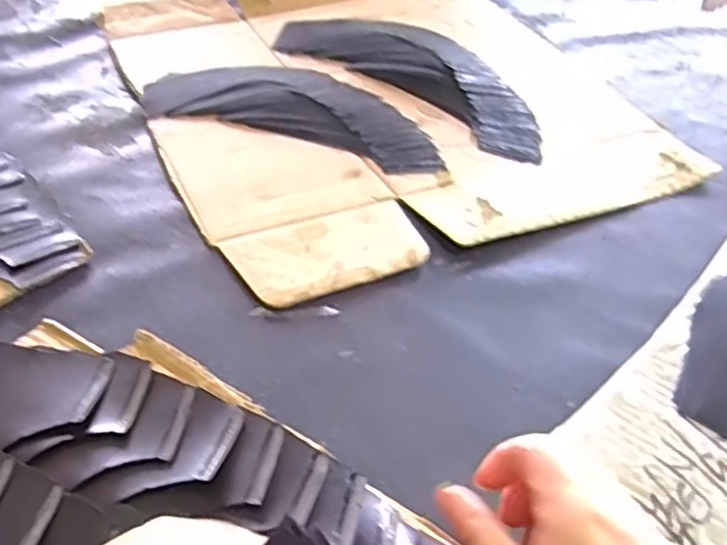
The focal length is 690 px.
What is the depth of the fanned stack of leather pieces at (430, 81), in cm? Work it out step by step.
Endpoints: (282, 26), (541, 152)
Real size ~ 27.0 cm
Apparent size = sqrt((541 - 282)**2 + (152 - 26)**2) = 288 px
Depth = focal length * real size / apparent size = 690 * 27.0 / 288 = 64.7 cm
